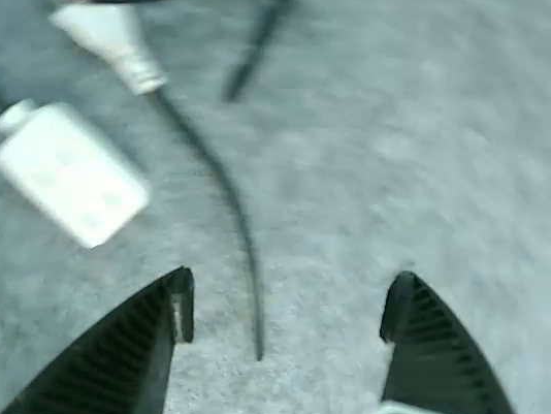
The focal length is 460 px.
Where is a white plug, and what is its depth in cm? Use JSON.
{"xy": [57, 159], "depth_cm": 16.2}
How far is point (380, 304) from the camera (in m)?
0.212
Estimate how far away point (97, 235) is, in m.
0.171
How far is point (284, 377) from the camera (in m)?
0.218
